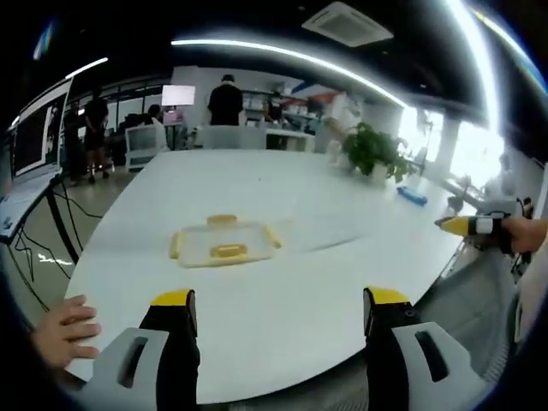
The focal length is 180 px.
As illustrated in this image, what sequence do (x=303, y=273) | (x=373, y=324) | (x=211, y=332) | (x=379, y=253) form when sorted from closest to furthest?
1. (x=373, y=324)
2. (x=211, y=332)
3. (x=303, y=273)
4. (x=379, y=253)

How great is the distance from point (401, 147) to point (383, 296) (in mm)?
923

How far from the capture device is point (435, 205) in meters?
0.738

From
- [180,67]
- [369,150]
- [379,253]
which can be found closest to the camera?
[379,253]

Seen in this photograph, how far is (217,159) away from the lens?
34.42 inches

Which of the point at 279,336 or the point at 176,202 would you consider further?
the point at 176,202

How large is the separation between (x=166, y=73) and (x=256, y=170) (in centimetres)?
518.5

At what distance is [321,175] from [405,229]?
1.552 ft

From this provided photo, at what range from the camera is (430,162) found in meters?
2.717

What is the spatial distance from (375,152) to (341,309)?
0.729 m

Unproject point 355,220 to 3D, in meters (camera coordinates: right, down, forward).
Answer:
(0.213, 0.042, 0.477)

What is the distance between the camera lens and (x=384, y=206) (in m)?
0.600

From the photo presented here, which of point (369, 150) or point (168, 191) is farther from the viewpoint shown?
point (369, 150)

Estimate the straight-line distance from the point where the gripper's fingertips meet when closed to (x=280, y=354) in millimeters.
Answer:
130

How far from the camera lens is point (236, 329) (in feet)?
0.604

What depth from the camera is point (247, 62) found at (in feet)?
12.335

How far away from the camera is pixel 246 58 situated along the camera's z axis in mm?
3575

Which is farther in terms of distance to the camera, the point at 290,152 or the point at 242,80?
the point at 242,80

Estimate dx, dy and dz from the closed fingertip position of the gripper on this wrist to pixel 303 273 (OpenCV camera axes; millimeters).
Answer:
(42, 63, 164)

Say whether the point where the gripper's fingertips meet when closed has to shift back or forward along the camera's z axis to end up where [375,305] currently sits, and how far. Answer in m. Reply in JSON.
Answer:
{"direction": "back", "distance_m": 0.045}

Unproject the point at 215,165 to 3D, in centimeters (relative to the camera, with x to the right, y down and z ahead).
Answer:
(-28.9, -17.9, 76.8)

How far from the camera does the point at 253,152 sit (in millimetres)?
1110

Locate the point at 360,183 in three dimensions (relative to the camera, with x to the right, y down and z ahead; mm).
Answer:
(389, -105, 815)

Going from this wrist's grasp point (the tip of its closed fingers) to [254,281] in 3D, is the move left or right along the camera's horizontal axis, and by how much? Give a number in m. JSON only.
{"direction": "left", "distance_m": 0.036}

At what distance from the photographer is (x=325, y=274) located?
29.0 centimetres

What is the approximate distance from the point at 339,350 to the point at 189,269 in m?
0.253

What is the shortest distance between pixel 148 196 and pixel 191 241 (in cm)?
27.5
